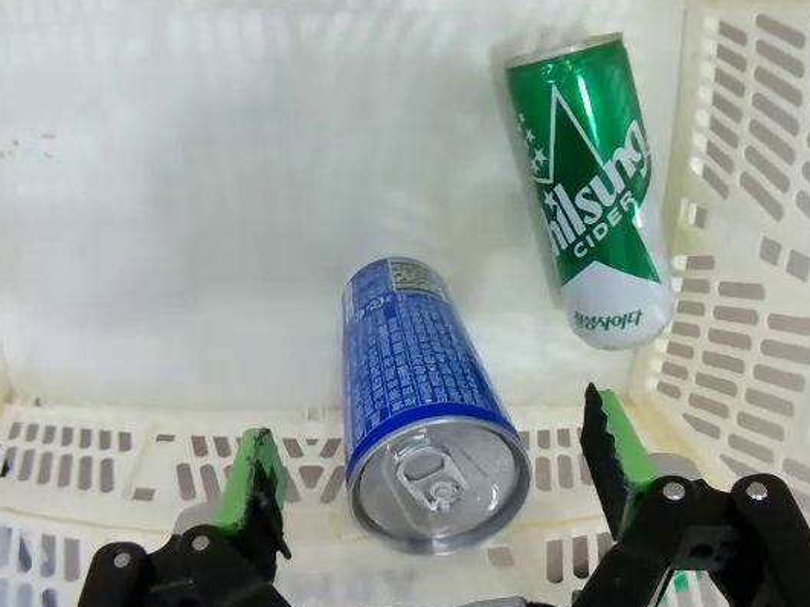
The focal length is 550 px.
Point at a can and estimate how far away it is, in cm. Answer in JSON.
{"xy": [437, 453], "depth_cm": 14.4}
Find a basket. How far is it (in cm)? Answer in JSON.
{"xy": [196, 105], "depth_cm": 22.4}
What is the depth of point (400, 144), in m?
0.240
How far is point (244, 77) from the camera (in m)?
0.222
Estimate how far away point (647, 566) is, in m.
0.080
